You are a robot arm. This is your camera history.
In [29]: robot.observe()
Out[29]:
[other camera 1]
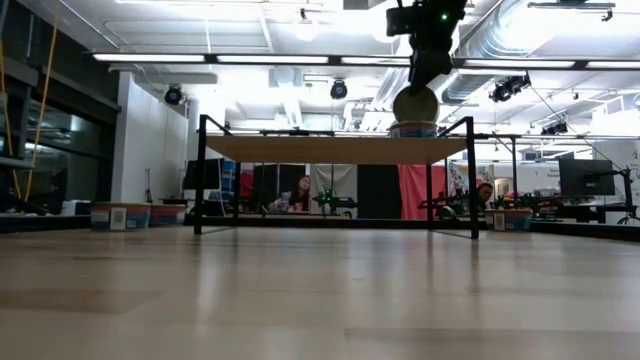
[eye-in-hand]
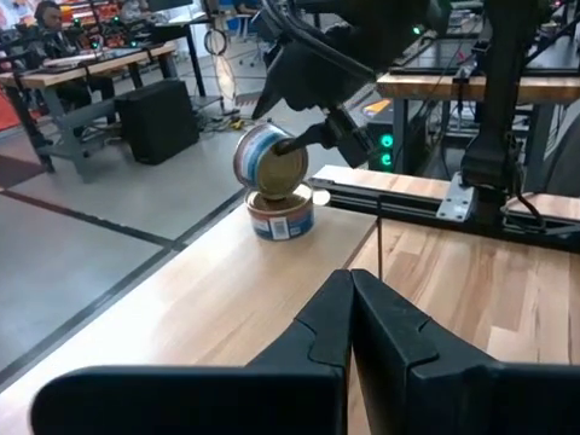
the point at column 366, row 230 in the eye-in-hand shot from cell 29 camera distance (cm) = 48
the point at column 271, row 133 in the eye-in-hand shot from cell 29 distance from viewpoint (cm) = 46
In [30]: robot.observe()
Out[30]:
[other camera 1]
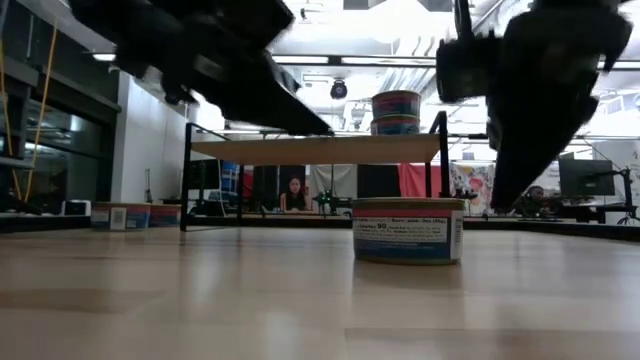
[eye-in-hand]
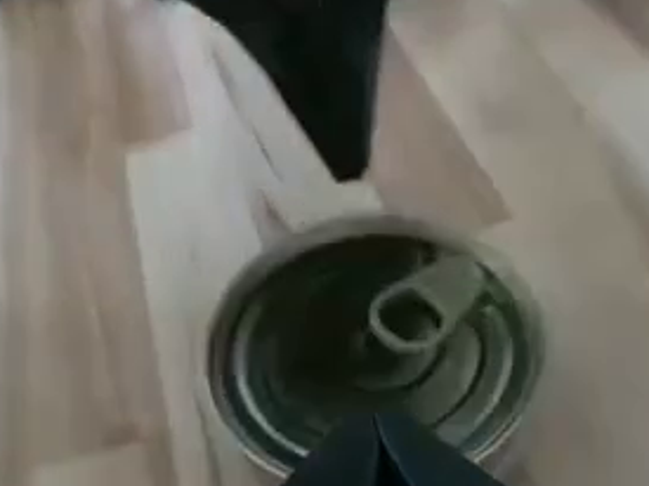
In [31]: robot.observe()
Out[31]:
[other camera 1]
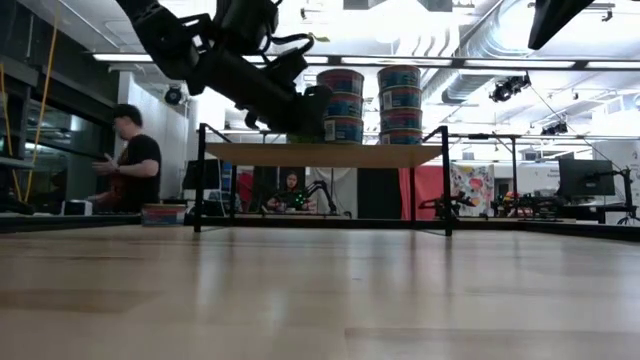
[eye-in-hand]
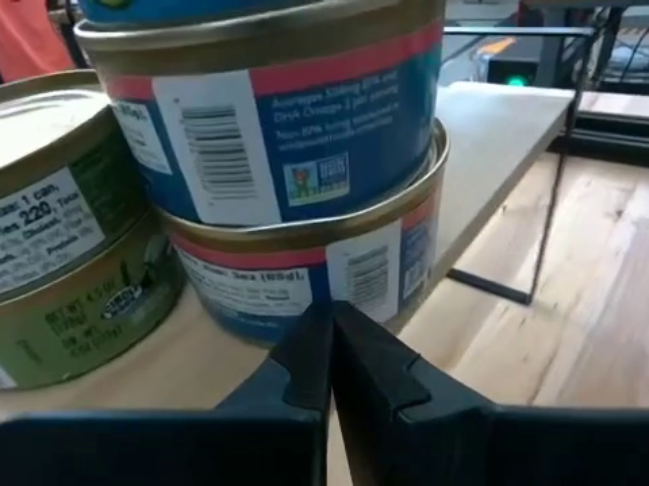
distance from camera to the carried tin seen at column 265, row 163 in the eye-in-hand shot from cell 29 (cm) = 45
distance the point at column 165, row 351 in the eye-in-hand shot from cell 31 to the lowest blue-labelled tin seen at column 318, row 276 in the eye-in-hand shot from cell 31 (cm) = 5
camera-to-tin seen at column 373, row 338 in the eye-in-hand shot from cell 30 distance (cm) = 21
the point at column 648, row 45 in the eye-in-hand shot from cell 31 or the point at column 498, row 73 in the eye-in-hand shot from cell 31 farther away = point at column 648, row 45 in the eye-in-hand shot from cell 31
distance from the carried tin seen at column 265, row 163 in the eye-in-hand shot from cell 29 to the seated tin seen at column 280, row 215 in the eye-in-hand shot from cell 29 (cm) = 6
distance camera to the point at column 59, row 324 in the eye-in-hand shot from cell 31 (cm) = 11
